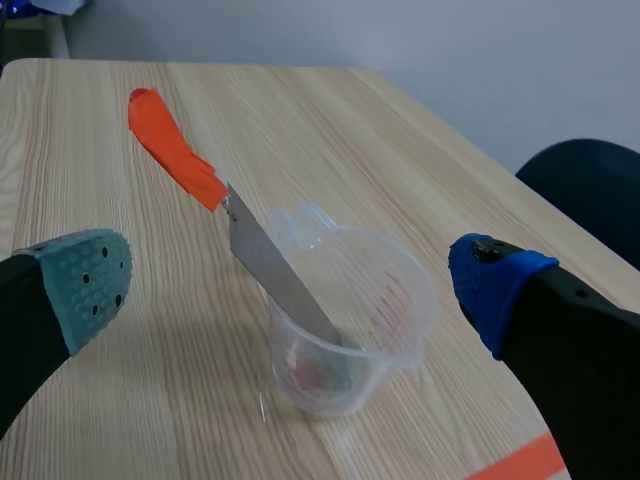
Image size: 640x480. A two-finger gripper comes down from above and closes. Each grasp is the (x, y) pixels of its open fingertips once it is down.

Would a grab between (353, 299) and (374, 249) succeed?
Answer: Yes

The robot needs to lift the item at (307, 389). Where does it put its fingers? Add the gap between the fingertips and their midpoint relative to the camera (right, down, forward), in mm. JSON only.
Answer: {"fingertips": [[130, 210], [329, 189]], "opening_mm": 90, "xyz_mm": [-39, -18, 177]}

